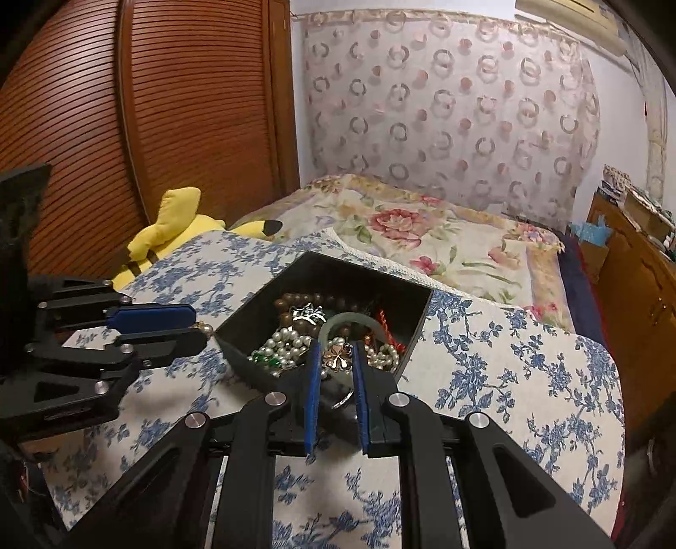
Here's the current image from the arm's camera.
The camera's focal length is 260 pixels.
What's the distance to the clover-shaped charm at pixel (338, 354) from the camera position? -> It's 19.2cm away.
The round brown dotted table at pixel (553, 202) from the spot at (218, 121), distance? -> This image doesn't seem to have a round brown dotted table in it.
